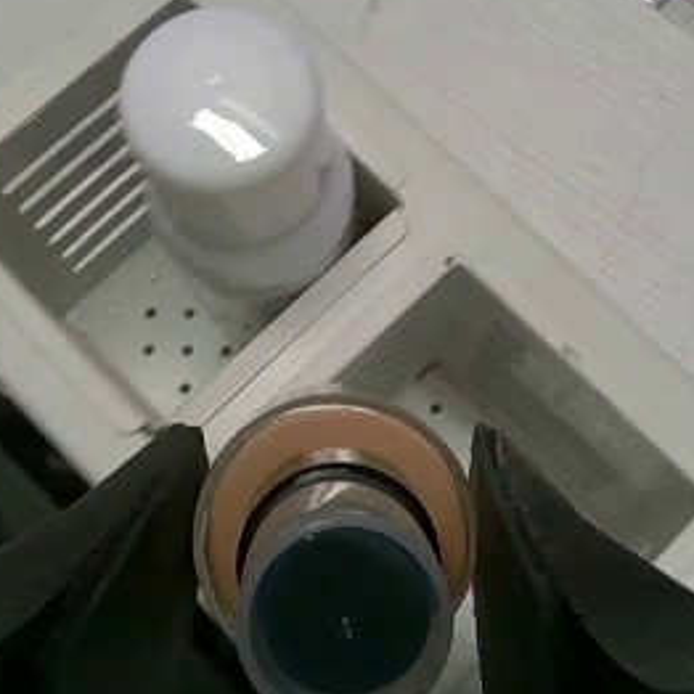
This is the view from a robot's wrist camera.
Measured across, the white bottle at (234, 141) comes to 3.4 centimetres.
